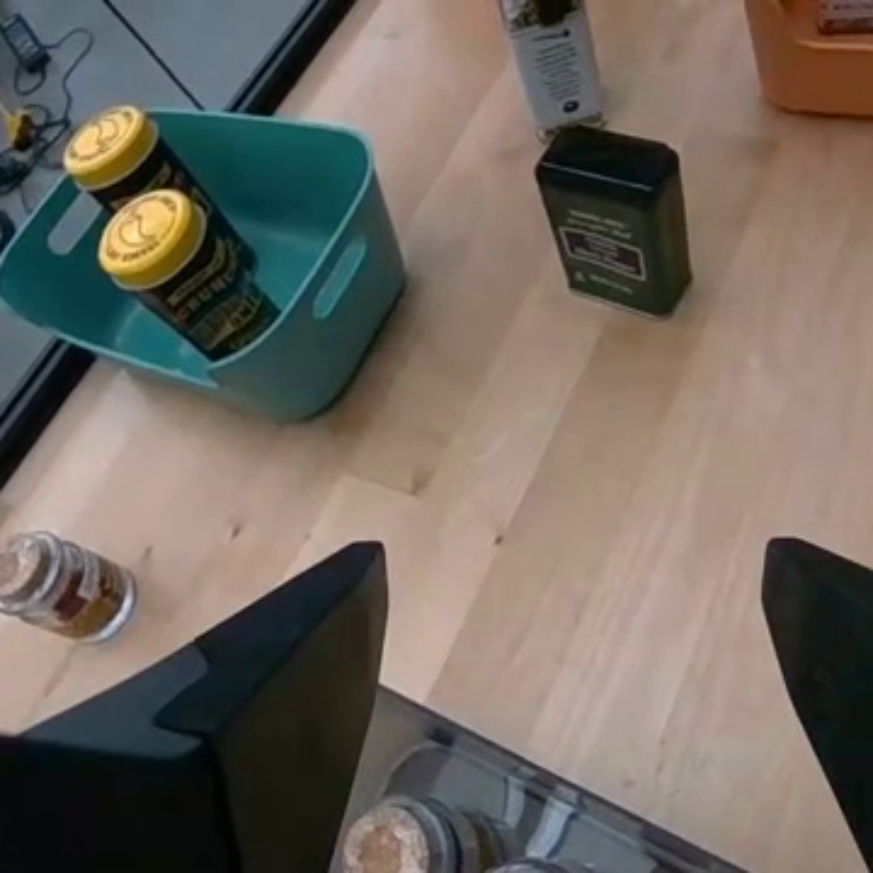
Operator: Is my hand over to the left of the small jar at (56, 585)?
[A] No
[B] Yes
Robot: [A]
Operator: Does the teal plastic tray at (282, 170) have to be shifted right or left in the frame to come in line with the gripper?
[A] right
[B] left
Robot: [A]
Operator: Does the small jar need to move down or up in the image so that it reaches the teal plastic tray at (282, 170)?
[A] up
[B] down
Robot: [A]
